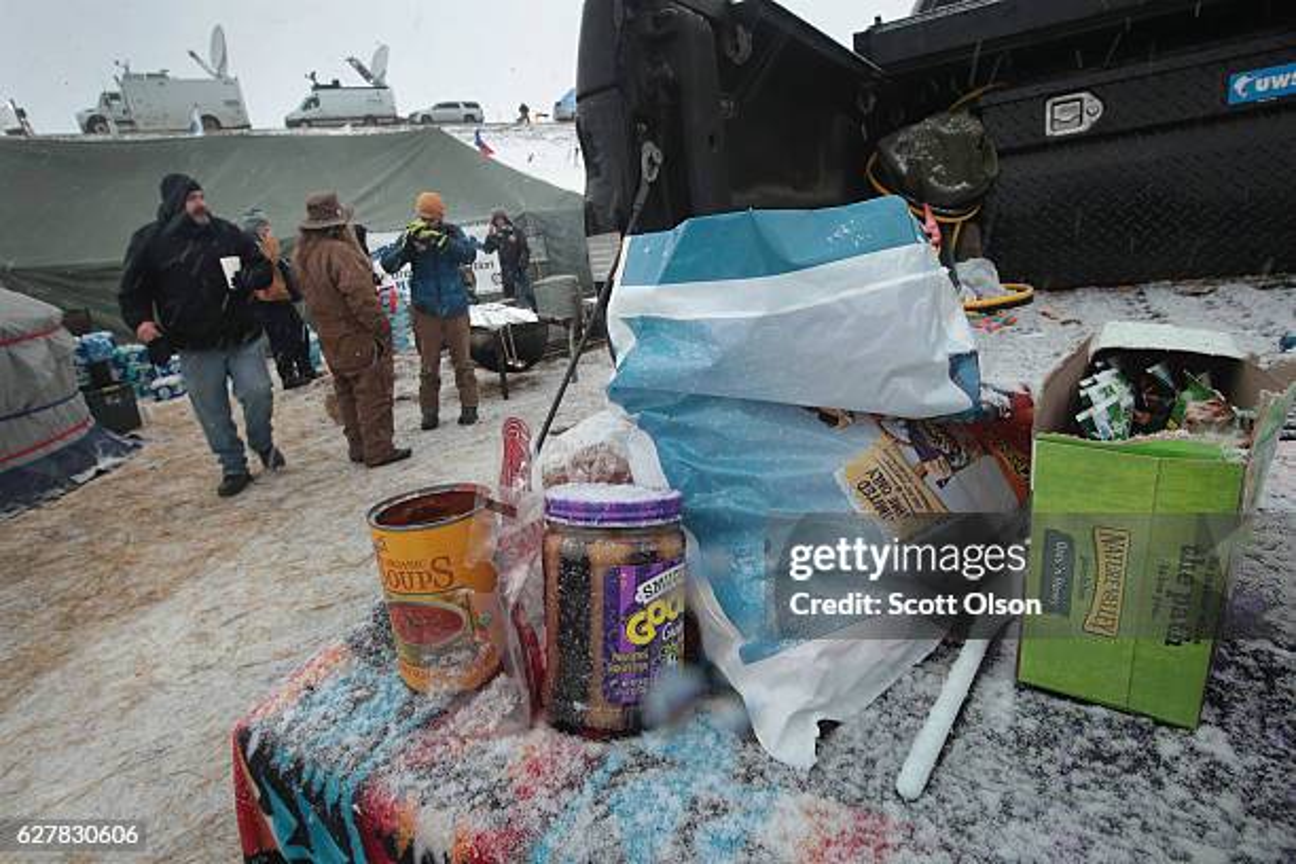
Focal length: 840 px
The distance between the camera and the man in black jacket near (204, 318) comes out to 16 ft.
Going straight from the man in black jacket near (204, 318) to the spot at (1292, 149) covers 17 ft.
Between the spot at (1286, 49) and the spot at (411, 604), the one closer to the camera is the spot at (411, 604).
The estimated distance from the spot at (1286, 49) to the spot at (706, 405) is 9 ft.
